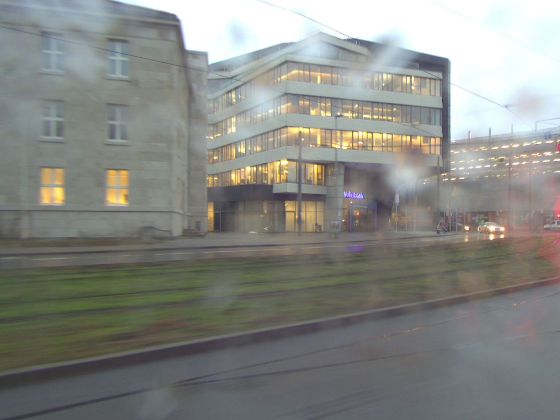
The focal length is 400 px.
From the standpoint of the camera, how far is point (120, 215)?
2332 cm

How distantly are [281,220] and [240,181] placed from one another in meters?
6.75

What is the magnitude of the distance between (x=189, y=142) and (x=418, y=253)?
25594mm

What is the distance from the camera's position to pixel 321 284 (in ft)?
26.4

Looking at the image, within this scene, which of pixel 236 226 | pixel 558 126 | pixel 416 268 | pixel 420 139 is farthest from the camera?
pixel 420 139

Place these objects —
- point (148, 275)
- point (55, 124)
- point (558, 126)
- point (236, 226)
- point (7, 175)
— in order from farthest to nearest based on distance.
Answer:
1. point (236, 226)
2. point (55, 124)
3. point (7, 175)
4. point (558, 126)
5. point (148, 275)

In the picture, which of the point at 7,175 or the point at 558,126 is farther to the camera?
the point at 7,175

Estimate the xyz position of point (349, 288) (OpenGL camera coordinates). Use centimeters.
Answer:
(135, -146, -766)

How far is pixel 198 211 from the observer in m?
35.9

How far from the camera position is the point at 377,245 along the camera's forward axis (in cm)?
1947

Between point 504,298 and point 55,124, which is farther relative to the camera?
point 55,124

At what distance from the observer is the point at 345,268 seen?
1094 centimetres

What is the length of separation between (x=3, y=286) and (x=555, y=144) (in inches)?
932

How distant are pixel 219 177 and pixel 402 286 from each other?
55645 millimetres

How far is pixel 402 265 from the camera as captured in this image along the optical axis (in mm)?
11483

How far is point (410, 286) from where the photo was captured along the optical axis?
25.2 feet

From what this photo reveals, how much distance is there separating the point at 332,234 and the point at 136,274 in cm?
2045

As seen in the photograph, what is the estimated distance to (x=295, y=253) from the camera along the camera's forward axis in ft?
51.5

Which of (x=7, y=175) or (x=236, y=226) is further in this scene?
(x=236, y=226)

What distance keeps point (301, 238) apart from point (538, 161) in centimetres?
1372

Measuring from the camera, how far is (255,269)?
10512 millimetres

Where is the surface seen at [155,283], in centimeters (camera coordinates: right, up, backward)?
(-255, -146, -851)

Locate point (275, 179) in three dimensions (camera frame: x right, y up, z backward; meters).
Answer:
(-0.52, 3.47, -48.61)
